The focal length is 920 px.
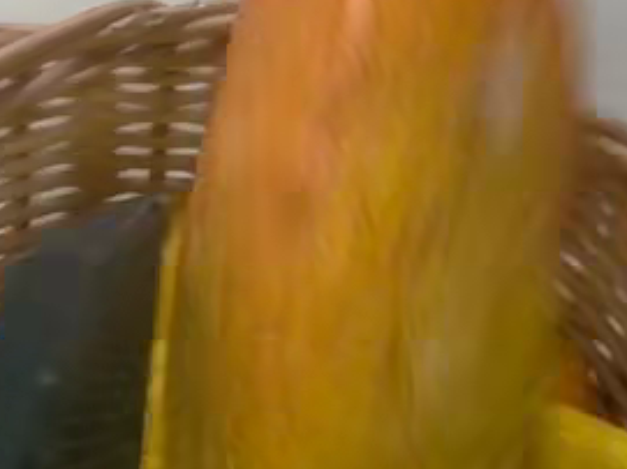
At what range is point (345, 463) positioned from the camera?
0.09 meters

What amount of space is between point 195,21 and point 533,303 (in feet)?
0.42

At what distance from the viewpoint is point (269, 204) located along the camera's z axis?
9.3cm

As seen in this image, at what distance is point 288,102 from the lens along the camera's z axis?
0.10 meters

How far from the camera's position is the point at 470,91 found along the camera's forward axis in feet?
0.30

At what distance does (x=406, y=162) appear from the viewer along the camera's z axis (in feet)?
0.29

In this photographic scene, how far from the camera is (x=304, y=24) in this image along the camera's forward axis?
0.313 feet

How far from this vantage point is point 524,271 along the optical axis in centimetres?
9.6

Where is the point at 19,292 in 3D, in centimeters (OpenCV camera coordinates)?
(-2.4, 0.5, 7.4)

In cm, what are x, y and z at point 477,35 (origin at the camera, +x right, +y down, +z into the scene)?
(1.7, -2.0, 9.2)

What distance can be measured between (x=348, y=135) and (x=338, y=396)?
2.5 cm

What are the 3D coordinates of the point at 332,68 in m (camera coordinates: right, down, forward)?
(0.002, -0.017, 0.092)

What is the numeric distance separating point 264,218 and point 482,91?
26 millimetres

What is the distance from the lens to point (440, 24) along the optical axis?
0.300 feet

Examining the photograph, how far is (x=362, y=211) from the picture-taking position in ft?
0.29

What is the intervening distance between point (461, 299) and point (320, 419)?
0.02 m

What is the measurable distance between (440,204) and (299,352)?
2.0cm

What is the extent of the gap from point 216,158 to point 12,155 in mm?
117
